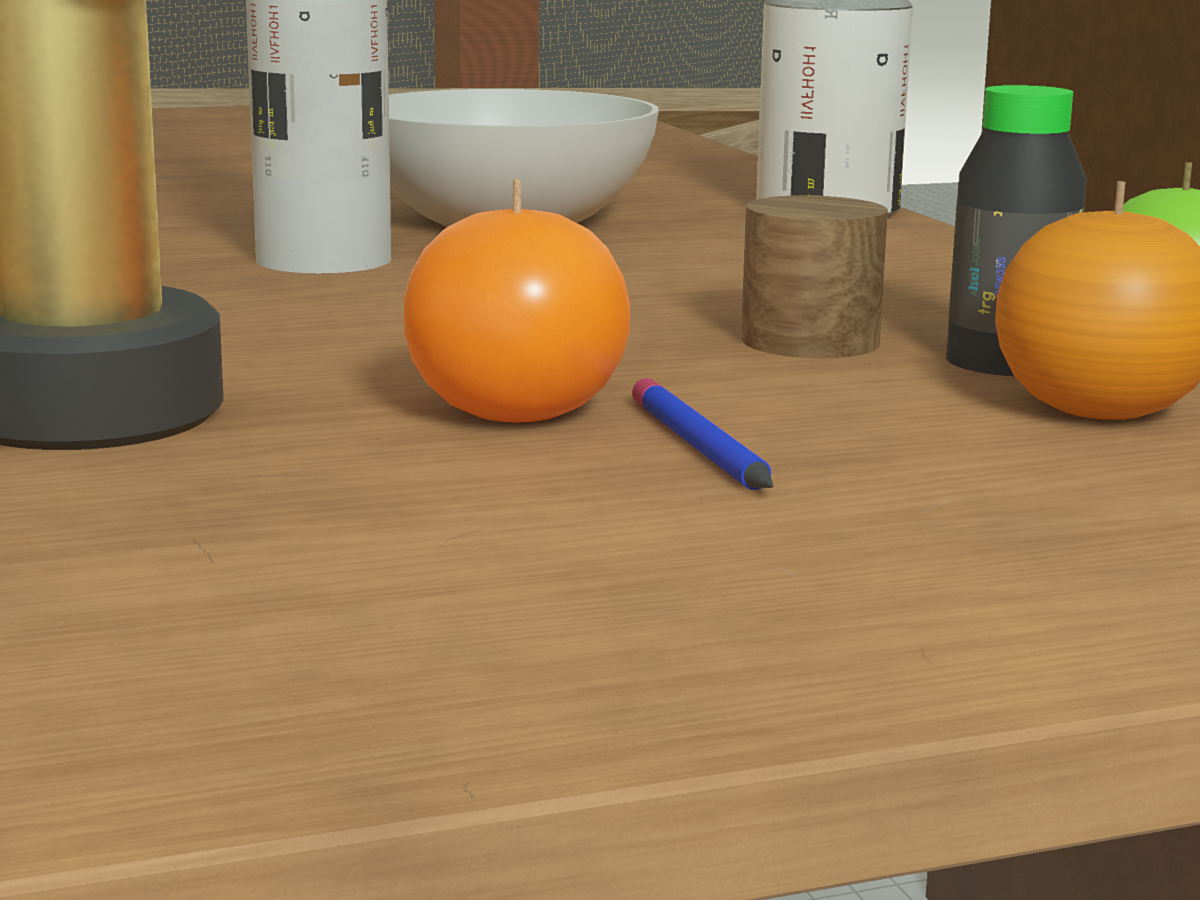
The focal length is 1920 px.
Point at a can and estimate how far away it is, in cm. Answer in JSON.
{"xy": [834, 99], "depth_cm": 94.0}
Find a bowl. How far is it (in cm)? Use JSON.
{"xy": [495, 155], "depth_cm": 87.2}
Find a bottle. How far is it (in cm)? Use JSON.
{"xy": [1007, 209], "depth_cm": 66.4}
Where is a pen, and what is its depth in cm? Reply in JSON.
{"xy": [703, 435], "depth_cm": 57.8}
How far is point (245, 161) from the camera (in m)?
1.131
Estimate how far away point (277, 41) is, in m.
0.804
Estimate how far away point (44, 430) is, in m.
0.573
